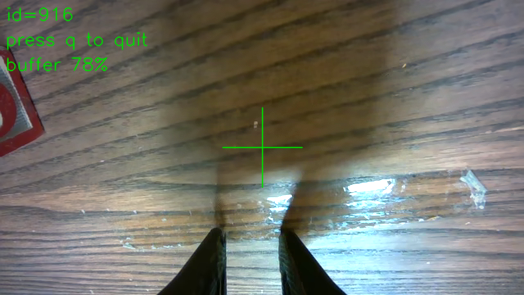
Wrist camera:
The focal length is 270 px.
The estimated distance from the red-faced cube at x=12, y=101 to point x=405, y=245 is 13 cm.
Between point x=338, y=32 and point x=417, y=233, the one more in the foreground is point x=338, y=32.
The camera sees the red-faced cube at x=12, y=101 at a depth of 8 cm.
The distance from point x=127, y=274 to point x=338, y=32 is 13 cm.
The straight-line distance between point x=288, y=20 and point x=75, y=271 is 15 cm.
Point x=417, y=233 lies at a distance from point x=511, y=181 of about 3 cm.
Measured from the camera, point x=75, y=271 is 13 cm away.
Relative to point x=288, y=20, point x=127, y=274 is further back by 6 cm.
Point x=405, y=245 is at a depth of 9 cm.
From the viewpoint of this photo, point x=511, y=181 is 7 cm away.
